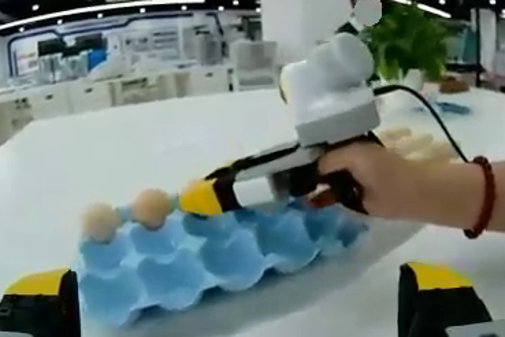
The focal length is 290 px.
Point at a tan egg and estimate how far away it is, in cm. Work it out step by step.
Pixel: (153, 204)
Endpoints: (137, 198), (166, 217)
Size in the image = √((166 − 137)² + (217 − 198)²) = 35 px
Real size ≈ 3.2 cm
Distance = focal length × real size / size in the image = 290 × 3.2 / 35 = 26.5 cm
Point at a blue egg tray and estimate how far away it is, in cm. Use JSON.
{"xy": [147, 269], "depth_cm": 19.0}
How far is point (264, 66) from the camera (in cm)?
317.3
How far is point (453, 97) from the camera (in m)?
0.995
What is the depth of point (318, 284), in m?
0.207
